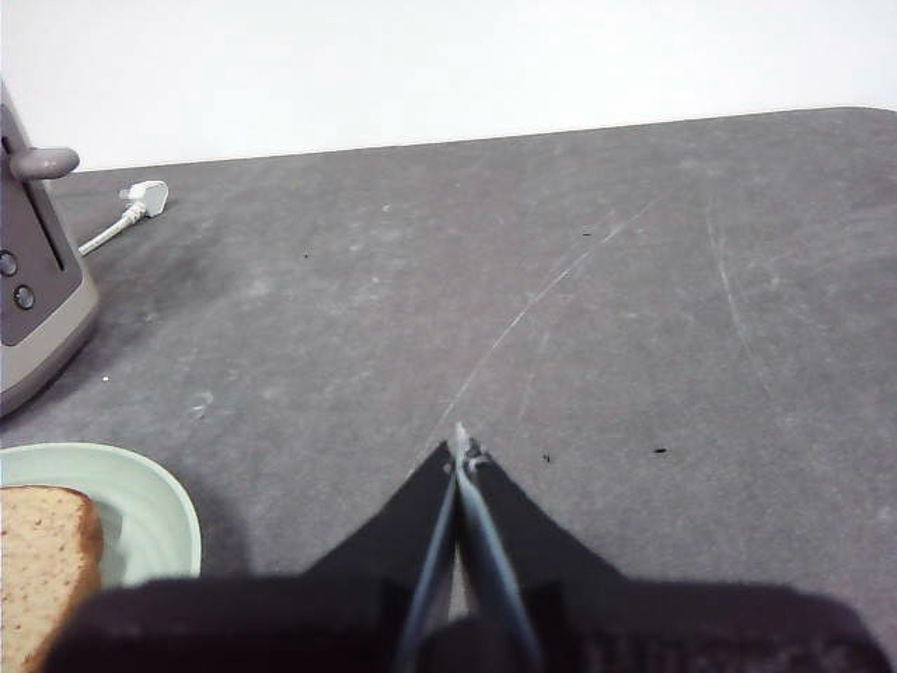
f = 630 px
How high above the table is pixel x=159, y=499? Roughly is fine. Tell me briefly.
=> Its height is 2 centimetres.
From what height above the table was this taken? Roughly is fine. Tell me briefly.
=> It's 22 centimetres up.
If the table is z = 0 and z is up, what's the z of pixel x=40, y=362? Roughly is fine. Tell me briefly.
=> Its height is 3 centimetres.
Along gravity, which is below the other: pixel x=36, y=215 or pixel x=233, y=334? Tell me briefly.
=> It's pixel x=233, y=334.
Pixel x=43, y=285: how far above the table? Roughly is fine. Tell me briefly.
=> It's 6 centimetres up.
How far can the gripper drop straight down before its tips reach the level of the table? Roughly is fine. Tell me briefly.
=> I'd estimate 12 centimetres.
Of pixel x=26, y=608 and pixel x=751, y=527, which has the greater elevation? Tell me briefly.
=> Pixel x=26, y=608 is higher.
